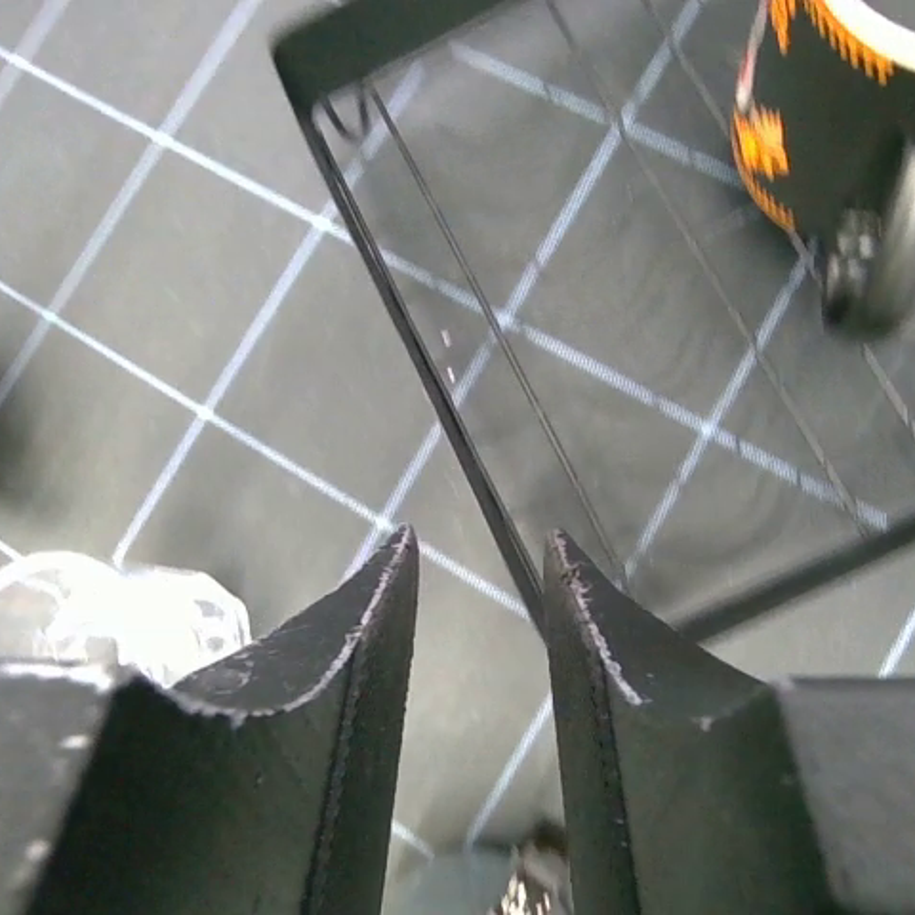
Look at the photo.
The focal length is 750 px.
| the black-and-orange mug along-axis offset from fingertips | 13.1 cm |
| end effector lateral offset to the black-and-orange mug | right by 11.5 cm |
